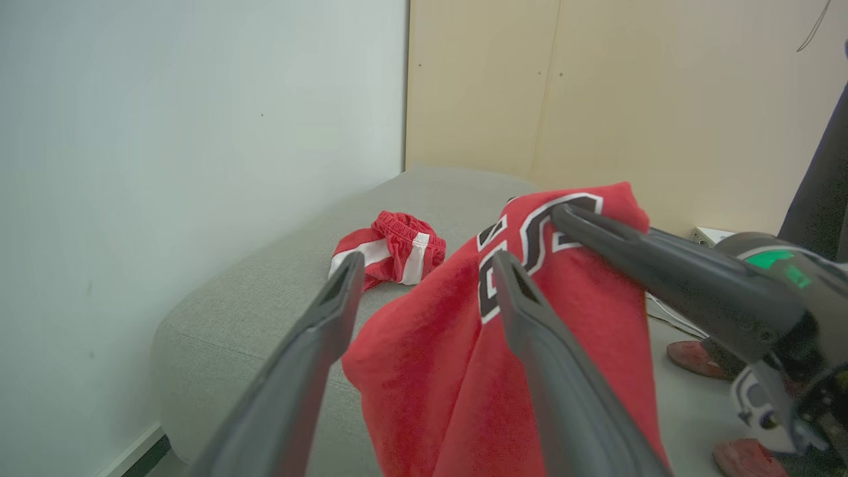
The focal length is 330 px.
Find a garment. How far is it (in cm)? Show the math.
Pixel: (401, 247)
Edge pixels: (375, 285), (408, 214)
Apparent size = √((408 − 375)² + (285 − 214)²) = 78 px
True size ≈ 10.5 cm
Distance = focal length × true size ÷ apparent size = 330 × 10.5 ÷ 78 = 44.4 cm
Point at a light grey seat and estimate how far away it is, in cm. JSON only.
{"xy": [222, 330], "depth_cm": 38.9}
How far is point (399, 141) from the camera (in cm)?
138.8
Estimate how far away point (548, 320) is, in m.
0.087
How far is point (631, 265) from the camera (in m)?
0.132
